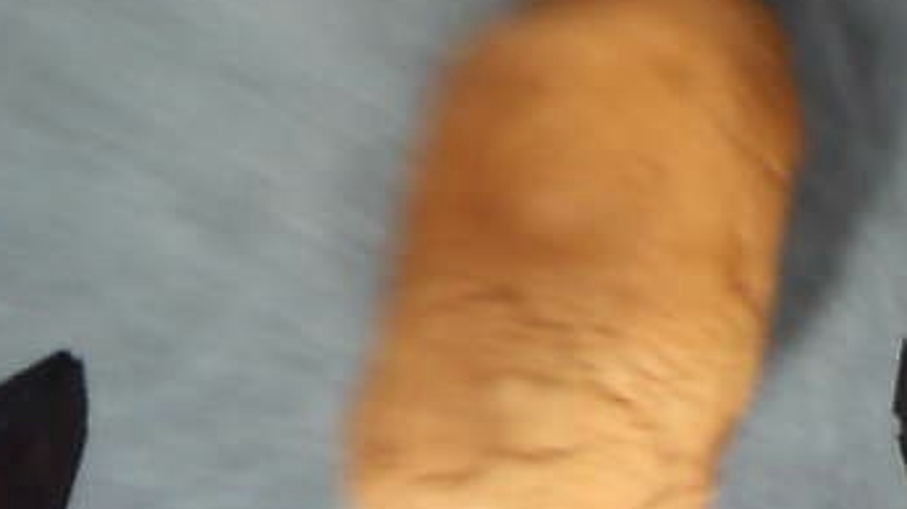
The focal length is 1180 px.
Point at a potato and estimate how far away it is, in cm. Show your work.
Location: (570, 345)
Edge pixels: (399, 244), (767, 338)
Span in the image = √((767 − 399)² + (338 − 244)²) = 380 px
Real span ≈ 4.5 cm
Depth = focal length × real span / span in the image = 1180 × 4.5 / 380 = 14.0 cm
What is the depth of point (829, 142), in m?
0.173
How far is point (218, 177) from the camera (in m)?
0.193
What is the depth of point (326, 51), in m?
0.185
